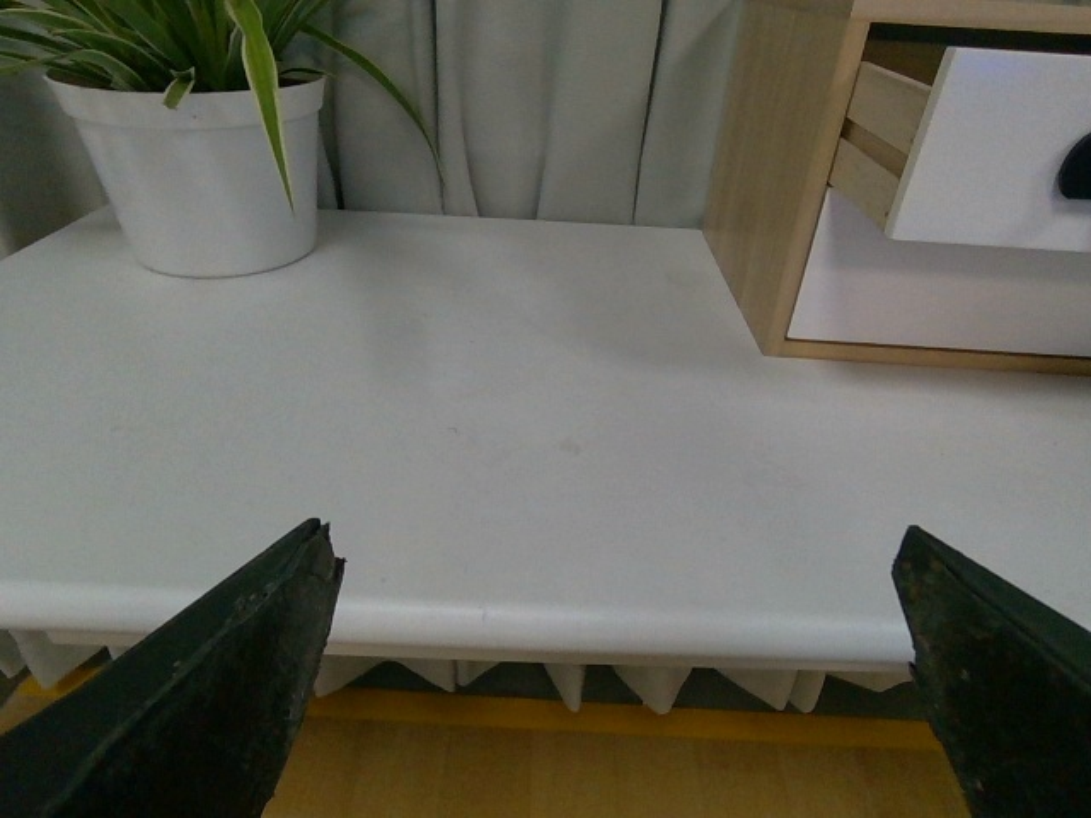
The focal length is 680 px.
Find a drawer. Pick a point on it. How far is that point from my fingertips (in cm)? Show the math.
Where the fingertips would meet: at (605, 562), depth ≈ 10.2 cm
Drawer: at (952, 161), depth ≈ 29.4 cm
Forward = object depth - fingertip depth = 29.4 - 10.2 = 19.2 cm
Right of the fingertips ≈ 16.9 cm
Down from the fingertips ≈ -13.4 cm
Total distance = sqrt(forward^2 + right^2 + down^2) = sqrt(19.2^2 + 16.9^2 + (-13.4)^2) = 28.9 cm
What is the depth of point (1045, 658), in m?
0.071
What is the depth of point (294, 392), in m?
0.397
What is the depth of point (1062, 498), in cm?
35.2
